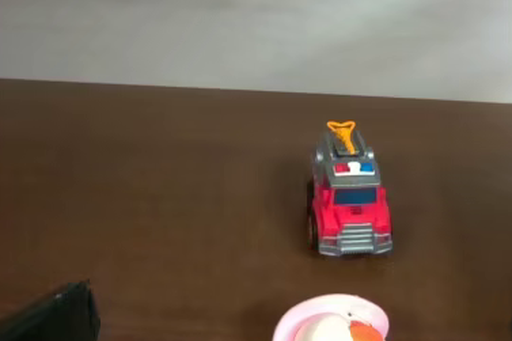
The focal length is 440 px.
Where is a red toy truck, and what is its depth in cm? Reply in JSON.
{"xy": [351, 220], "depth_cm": 33.4}
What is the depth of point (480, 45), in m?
0.577
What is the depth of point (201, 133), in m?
0.518
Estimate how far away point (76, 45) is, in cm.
62.5
